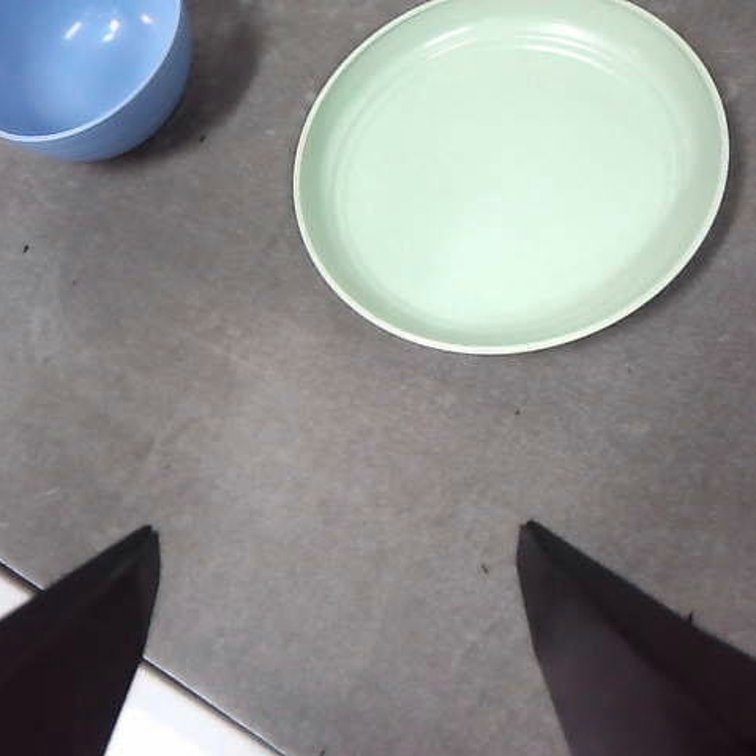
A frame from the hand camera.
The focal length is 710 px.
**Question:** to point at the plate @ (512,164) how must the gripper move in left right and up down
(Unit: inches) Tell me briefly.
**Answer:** Shift it 3.5 in to the right and 1.6 in up.

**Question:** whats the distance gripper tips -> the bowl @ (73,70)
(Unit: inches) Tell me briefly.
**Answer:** Around 16.5 in to the bowl @ (73,70).

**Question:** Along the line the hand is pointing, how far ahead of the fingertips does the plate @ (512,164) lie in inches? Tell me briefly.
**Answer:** 10.7 in or so.

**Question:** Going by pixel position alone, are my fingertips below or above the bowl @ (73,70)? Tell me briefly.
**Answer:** In the 2D image, the fingertips are below the bowl @ (73,70).

